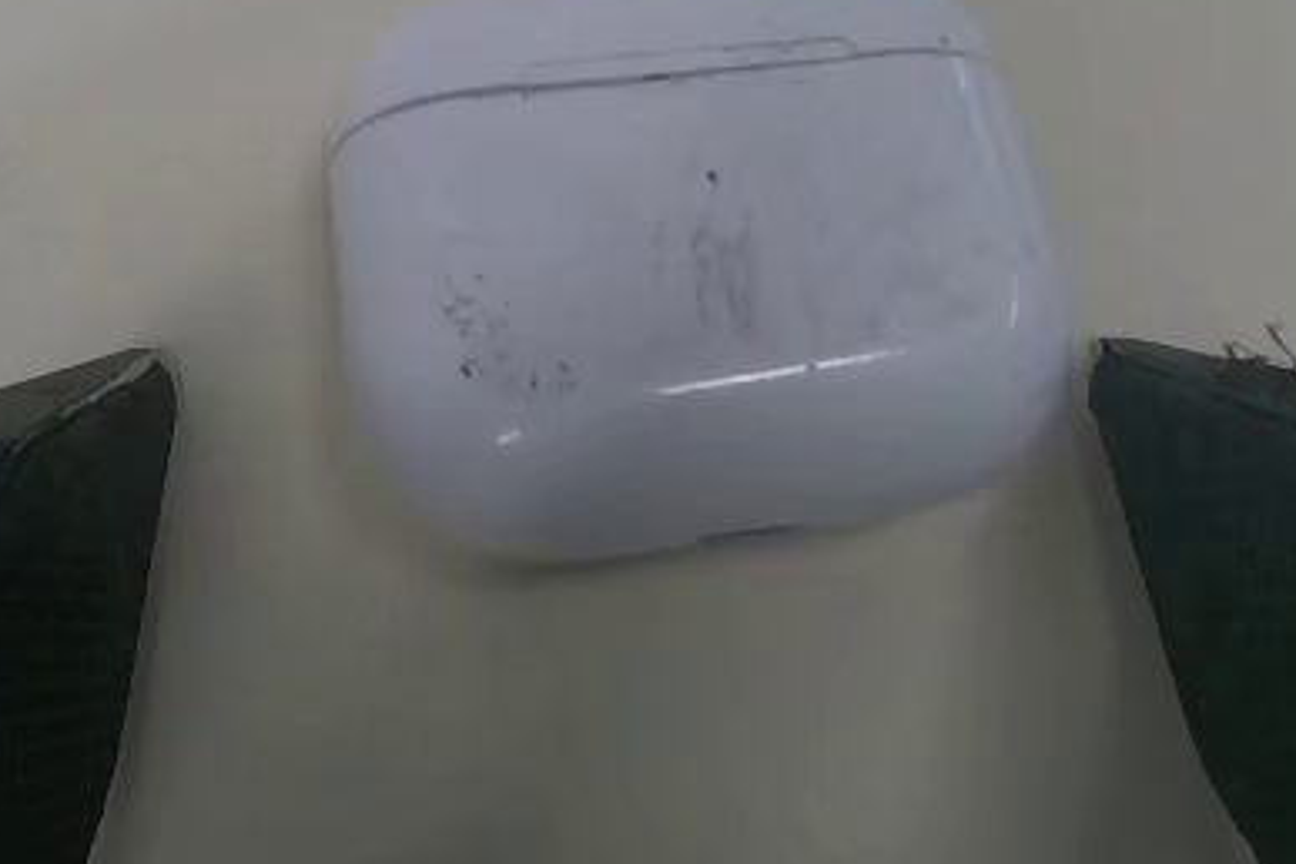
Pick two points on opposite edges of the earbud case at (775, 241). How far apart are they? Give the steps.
True size ≈ 5.0 cm
Edge pixels: (338, 298), (1046, 207)
Size in pixels = √((1046 − 338)² + (298 − 207)²) = 714 px
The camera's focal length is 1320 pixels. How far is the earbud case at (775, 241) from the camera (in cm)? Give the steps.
Depth = focal length × true size ÷ size in pixels = 1320 × 5.0 ÷ 714 = 9.2 cm
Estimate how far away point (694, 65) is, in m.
0.093
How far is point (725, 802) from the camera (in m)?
0.093
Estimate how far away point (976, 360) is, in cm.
8.7
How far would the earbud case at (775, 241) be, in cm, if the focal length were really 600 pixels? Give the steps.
Depth = focal length × true size ÷ size in pixels = 600 × 5.0 ÷ 714 = 4.2 cm
